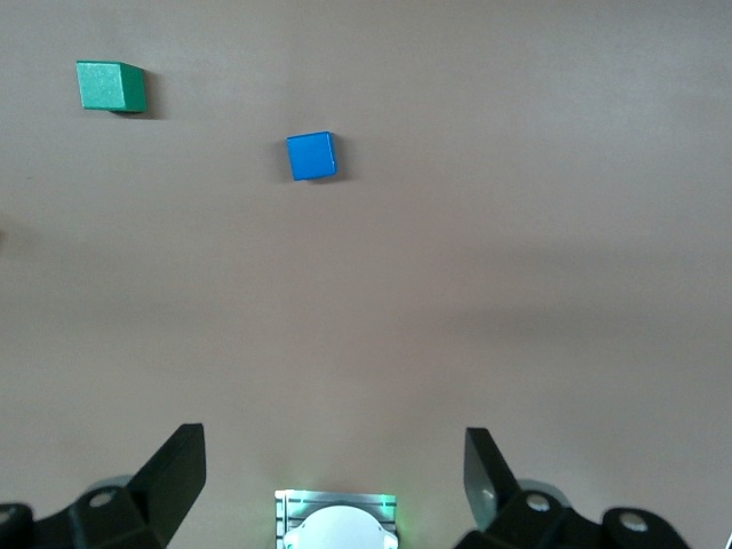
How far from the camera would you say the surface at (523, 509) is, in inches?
4.0
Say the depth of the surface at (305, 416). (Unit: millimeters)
666
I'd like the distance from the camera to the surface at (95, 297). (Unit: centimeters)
60.7
